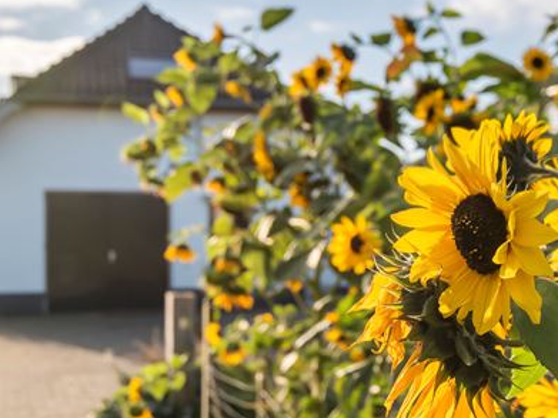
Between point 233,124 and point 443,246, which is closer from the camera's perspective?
point 443,246

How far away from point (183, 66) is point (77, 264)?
13971 mm

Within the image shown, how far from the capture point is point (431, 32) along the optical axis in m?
2.96

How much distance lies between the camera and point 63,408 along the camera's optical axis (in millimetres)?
8819

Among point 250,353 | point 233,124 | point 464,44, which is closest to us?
point 464,44

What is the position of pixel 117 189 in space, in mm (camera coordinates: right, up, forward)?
(-2952, 369, 17447)

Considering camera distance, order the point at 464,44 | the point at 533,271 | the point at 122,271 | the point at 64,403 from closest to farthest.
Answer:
1. the point at 533,271
2. the point at 464,44
3. the point at 64,403
4. the point at 122,271

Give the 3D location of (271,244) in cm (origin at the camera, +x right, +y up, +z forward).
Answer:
(-2, -12, 312)

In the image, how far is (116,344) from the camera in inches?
511

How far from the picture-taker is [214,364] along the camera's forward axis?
6.45m

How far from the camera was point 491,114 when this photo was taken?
275 cm

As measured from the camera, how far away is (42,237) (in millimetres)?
17043

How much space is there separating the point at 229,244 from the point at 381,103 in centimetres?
106

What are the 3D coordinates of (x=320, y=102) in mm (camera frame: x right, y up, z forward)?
(134, 345, 3020)

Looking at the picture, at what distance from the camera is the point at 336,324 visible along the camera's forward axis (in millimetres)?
2947

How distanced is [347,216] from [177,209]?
15.0m

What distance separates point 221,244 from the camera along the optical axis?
352 cm

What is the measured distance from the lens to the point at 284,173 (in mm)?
2848

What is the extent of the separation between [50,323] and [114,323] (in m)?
1.10

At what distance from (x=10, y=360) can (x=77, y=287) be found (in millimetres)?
5510

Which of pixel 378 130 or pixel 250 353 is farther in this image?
pixel 250 353

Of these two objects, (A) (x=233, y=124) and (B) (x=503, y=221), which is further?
(A) (x=233, y=124)

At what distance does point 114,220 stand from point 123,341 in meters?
4.63
